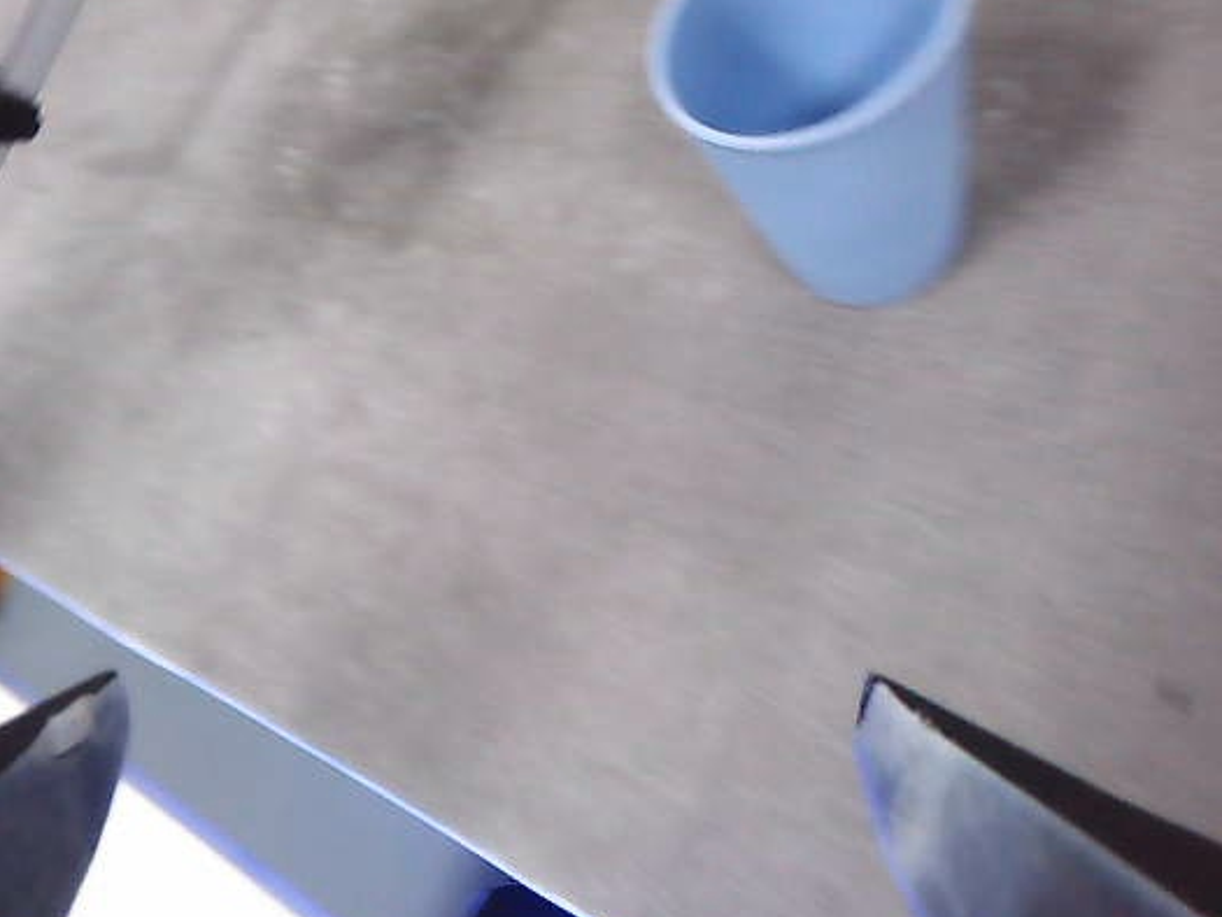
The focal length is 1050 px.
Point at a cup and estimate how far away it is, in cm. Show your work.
Pixel: (808, 59)
Endpoints: (678, 124), (967, 124)
Apparent span = 967 - 678 = 289 px
True span ≈ 8.1 cm
Distance from the camera = focal length * true span / apparent span = 1050 * 8.1 / 289 = 29.4 cm
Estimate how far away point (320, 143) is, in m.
0.526
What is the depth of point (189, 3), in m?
0.624
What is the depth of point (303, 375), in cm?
47.7
